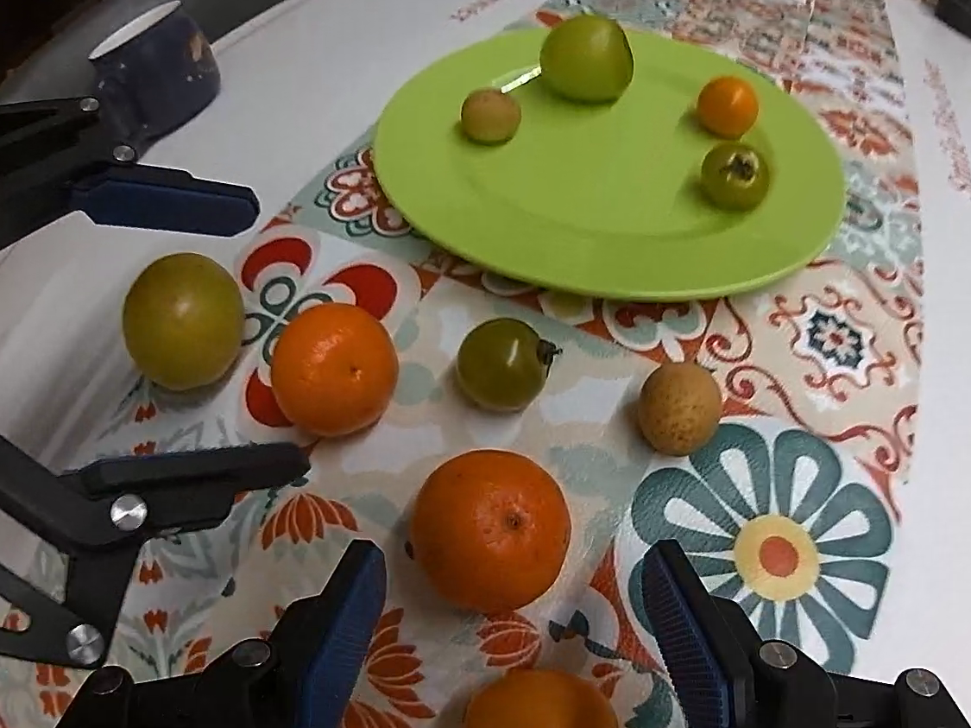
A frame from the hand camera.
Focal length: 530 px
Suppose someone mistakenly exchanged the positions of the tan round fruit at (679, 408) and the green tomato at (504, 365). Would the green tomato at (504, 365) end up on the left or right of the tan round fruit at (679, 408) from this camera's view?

Right.

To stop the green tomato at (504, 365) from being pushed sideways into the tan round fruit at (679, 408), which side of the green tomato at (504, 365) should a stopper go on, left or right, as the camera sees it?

Right.

